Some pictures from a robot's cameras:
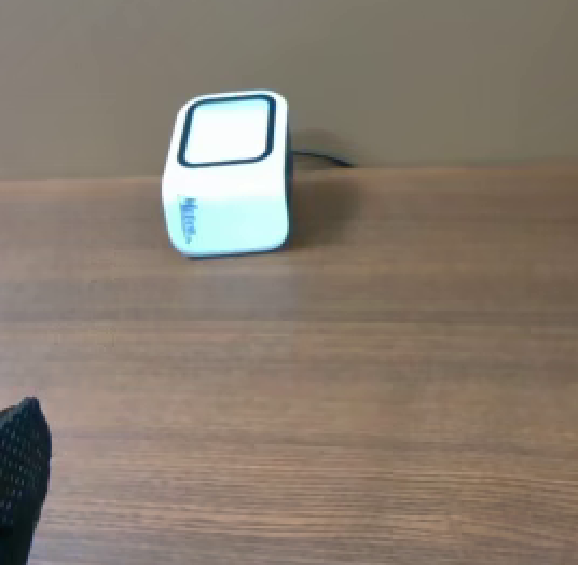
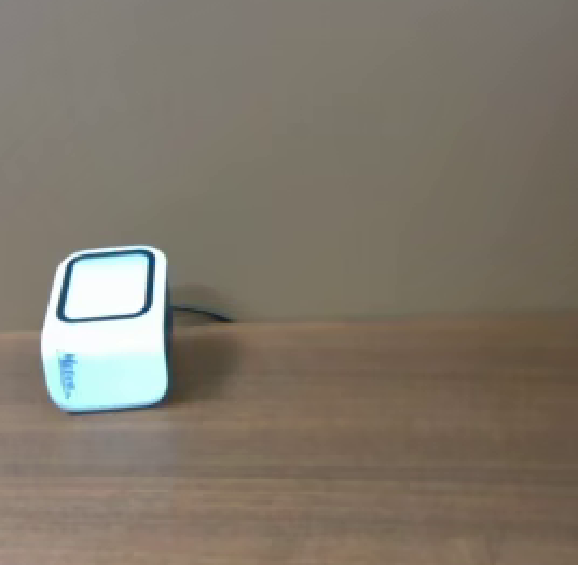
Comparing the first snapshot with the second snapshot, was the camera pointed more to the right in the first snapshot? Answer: no
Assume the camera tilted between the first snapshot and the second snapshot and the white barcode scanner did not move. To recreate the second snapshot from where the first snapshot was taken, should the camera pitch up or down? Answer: up
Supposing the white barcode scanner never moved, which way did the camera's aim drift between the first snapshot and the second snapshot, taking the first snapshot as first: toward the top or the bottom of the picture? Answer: the top
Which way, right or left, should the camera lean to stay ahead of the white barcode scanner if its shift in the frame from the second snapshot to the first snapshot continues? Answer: right
